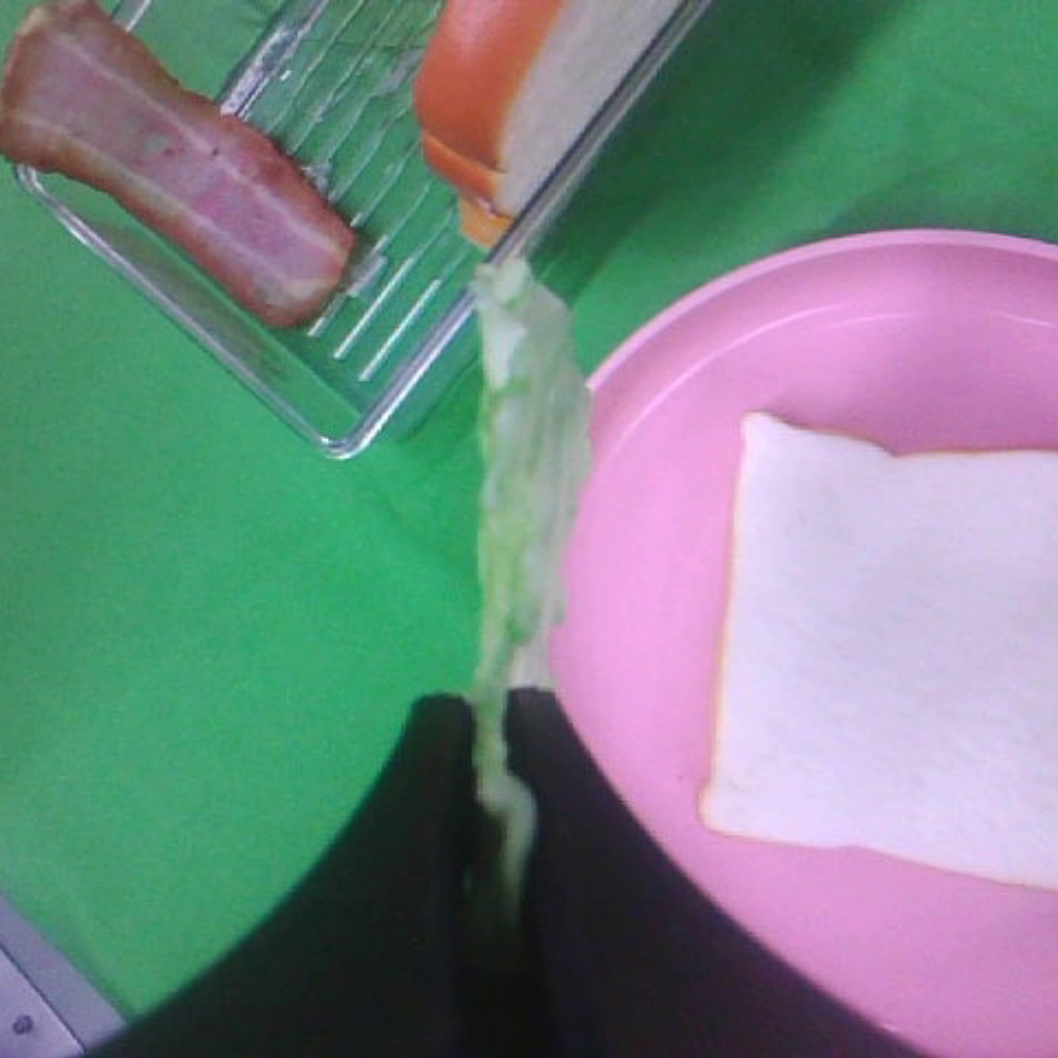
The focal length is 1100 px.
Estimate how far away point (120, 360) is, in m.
0.343
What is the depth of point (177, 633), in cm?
33.6
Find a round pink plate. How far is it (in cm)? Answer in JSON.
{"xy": [907, 340], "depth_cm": 27.9}
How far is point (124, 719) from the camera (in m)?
0.340
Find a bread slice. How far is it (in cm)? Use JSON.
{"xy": [951, 693], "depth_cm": 25.6}
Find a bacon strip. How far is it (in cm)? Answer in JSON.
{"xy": [89, 109], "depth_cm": 28.9}
